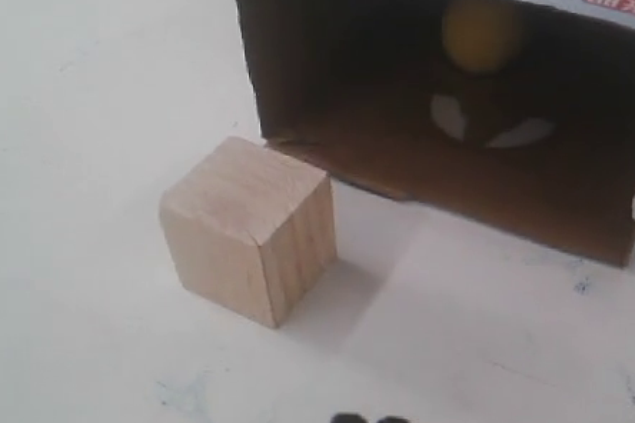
(1) need width of the cube located at (248, 220)
1) 0.053 metres
2) 0.092 metres
Solution: 2) 0.092 metres
(2) How much distance separates the camera from the yellow tennis ball located at (482, 23)?
1) 0.264 metres
2) 0.146 metres
3) 0.478 metres
4) 0.081 metres
Solution: 3) 0.478 metres
(3) Please tell me the depth of the box located at (352, 70) as seen from the camera.
1) 0.257 metres
2) 1.946 metres
3) 0.504 metres
4) 0.990 metres
Solution: 3) 0.504 metres
(4) What's the 3D distance the yellow tennis ball located at (482, 23) to the cube located at (248, 220)?
1) 0.249 metres
2) 0.132 metres
3) 0.472 metres
Solution: 1) 0.249 metres
